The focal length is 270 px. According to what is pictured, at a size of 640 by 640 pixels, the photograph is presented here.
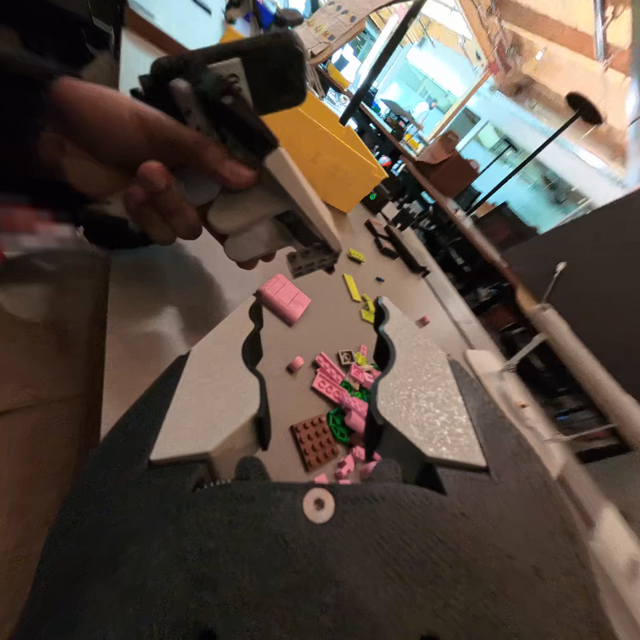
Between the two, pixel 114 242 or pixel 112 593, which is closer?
pixel 112 593

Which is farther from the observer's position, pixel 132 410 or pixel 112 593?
pixel 132 410

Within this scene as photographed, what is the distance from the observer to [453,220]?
1.78 meters

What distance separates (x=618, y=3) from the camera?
324.9 centimetres

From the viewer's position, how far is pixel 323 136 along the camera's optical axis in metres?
0.41

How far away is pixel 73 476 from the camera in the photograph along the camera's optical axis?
0.405 feet

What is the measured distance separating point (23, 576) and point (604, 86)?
696.7 cm

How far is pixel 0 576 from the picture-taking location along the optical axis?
0.10m

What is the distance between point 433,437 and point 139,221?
7.93 inches

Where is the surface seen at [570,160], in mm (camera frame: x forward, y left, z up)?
(4780, -4453, 2833)

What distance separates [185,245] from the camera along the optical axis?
24.1 centimetres

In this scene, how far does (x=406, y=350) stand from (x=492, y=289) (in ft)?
11.69

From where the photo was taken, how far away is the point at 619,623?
0.30 meters

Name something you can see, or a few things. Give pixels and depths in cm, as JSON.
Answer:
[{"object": "brown plate", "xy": [315, 441], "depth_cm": 20.0}, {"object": "grey brick", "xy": [311, 265], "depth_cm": 16.6}, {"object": "yellow bin", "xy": [322, 152], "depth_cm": 43.1}]

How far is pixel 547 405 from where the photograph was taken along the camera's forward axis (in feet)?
10.45

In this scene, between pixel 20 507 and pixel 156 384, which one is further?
pixel 20 507

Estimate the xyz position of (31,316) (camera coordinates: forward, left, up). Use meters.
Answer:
(0.151, 0.162, 0.002)

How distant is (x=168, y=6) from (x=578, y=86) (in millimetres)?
6638
